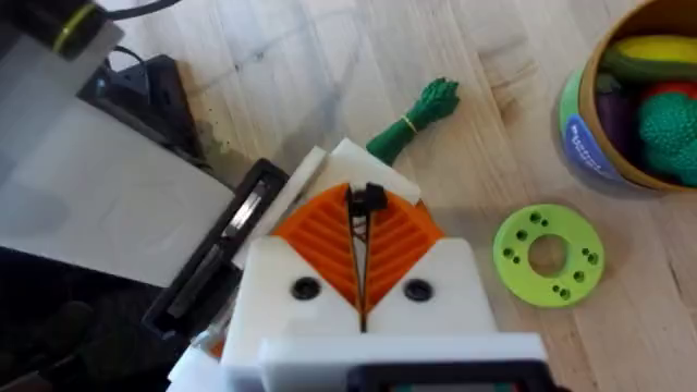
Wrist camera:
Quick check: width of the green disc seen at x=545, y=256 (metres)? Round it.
It's about 0.09 metres across.

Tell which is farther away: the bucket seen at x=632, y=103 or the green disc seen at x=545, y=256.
The green disc is further away.

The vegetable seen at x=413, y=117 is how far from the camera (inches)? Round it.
About 14 inches from the camera.

